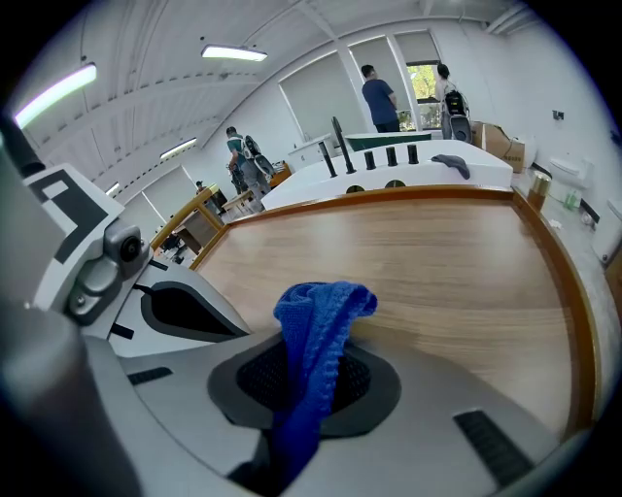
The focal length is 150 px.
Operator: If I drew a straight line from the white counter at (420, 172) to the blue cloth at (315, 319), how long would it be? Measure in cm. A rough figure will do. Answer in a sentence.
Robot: It's about 78 centimeters.
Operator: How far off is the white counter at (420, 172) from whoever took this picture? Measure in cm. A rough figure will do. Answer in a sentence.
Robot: I'd estimate 51 centimeters.
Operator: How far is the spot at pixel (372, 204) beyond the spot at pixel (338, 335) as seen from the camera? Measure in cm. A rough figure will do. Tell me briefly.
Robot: Roughly 13 centimeters farther from the camera.
